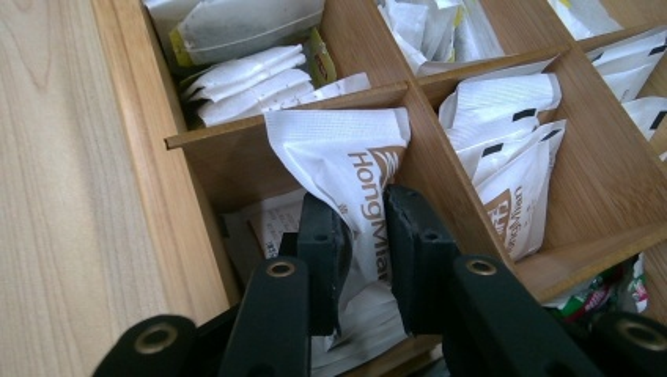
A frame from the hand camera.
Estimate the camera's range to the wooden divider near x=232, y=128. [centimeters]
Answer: Depth: 9.0 cm.
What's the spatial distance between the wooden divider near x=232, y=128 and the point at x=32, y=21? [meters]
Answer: Around 0.166 m.
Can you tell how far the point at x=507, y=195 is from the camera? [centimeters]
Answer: I'd say 11.7 cm.
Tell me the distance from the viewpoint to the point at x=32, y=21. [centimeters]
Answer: Maybe 17.2 cm.
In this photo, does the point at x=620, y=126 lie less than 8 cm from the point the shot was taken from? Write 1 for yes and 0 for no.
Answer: 0
